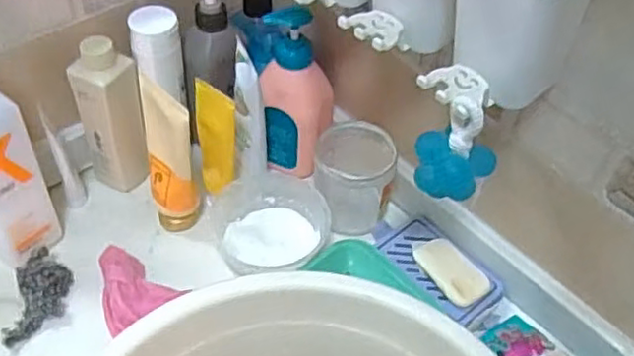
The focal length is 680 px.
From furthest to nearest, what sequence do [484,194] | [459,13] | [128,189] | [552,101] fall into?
1. [128,189]
2. [484,194]
3. [552,101]
4. [459,13]

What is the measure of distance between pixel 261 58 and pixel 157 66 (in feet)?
0.420

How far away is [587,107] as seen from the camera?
1.661ft

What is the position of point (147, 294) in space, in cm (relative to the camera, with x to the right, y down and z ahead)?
(-15.7, 10.8, 62.3)

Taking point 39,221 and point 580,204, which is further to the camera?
point 39,221

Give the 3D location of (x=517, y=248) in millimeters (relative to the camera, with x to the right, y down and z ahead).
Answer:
(188, 66, 635)

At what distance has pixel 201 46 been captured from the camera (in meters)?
0.686

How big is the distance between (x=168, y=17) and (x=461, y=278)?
37.3 centimetres

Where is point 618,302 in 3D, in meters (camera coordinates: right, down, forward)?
(0.258, 0.106, 0.578)

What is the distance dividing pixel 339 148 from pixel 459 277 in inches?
8.05

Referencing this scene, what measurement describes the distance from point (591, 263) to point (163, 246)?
0.407 m

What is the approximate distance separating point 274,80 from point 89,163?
0.737ft

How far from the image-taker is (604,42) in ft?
1.557

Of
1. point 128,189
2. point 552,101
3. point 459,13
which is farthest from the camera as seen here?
point 128,189

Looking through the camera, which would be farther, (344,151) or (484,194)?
(344,151)

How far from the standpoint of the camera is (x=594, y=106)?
502 millimetres

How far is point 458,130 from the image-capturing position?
477mm

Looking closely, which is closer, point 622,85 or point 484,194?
point 622,85

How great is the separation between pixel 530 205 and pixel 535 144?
6.3cm

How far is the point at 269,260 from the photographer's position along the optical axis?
66.5 centimetres

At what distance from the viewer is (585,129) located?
520mm

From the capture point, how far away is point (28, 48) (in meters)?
0.648

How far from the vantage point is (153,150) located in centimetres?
64.8
